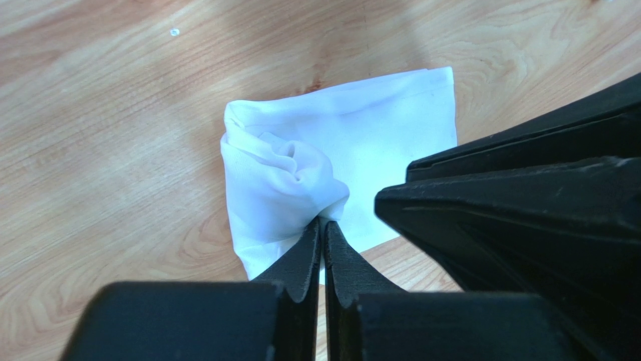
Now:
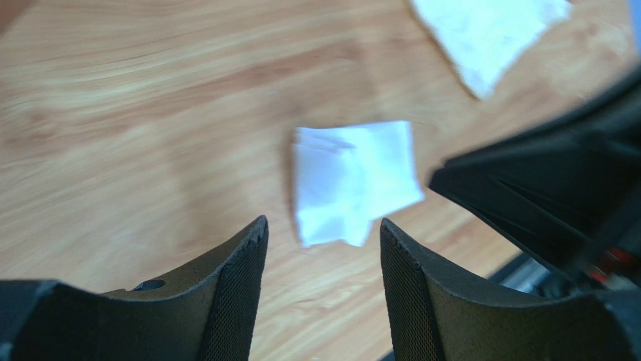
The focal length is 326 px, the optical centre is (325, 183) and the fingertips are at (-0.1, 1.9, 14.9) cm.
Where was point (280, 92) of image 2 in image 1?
[186, 29]
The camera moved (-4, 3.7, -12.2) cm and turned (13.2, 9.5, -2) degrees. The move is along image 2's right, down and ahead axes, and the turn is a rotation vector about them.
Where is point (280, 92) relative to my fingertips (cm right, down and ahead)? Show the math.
Same point in image 1: (186, 29)
Lens distortion: small
With the camera's turn undone = (186, 29) rotated by (-13.2, -9.5, 2) degrees = (136, 99)
Parallax in x = 136 - 280 = -144 px
Pixels from centre = 136 - 325 = -189 px
Depth = (focal length * move right - pixels from centre * move ahead) / parallax = (326 * (-4) - (-189) * (-12.2)) / (-144) = (-1304 - 2305.8) / (-144) = -3609.8 / (-144) = 25.1 cm
Right of the camera = (x - centre x) * depth / focal length = (280 - 325) * 25.1 / 326 = -3.5 cm
Down from the camera = (y - centre y) * depth / focal length = (92 - 183) * 25.1 / 326 = -7.0 cm
Offset = (right, down, depth) - fingertips = (-3.5, -7.0, 25.1) - (-0.1, 1.9, 14.9) = (-3.4, -8.9, 10.2) cm
Between the fingers? no
